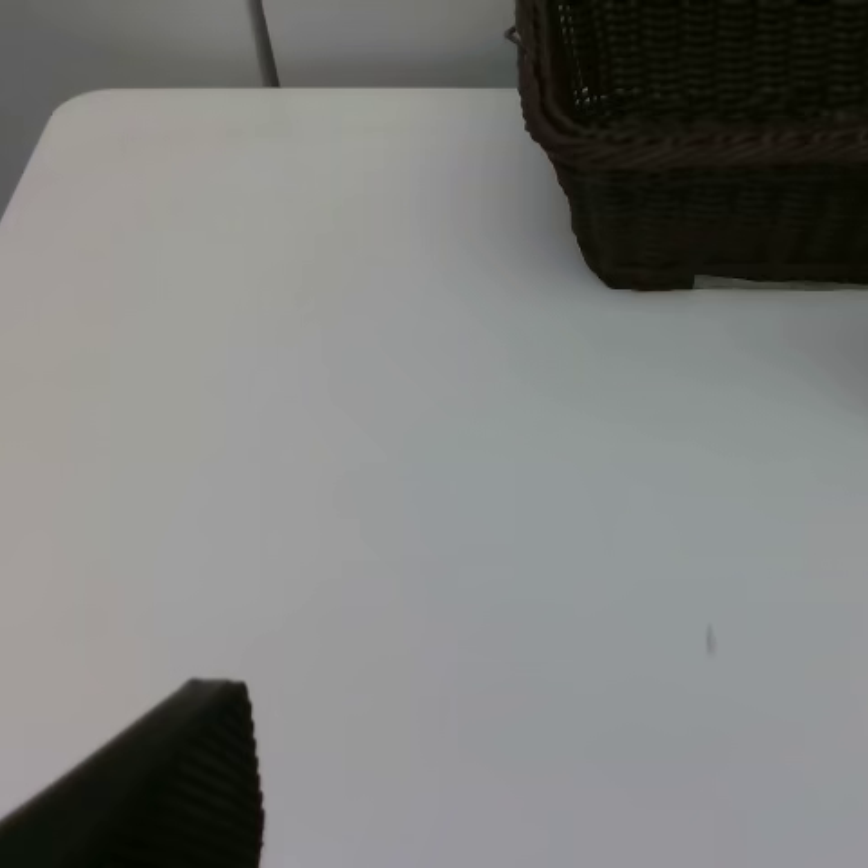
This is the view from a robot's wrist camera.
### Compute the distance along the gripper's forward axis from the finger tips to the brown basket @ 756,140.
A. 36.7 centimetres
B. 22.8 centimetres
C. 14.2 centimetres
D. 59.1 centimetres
A

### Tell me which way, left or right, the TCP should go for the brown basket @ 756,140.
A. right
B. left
A

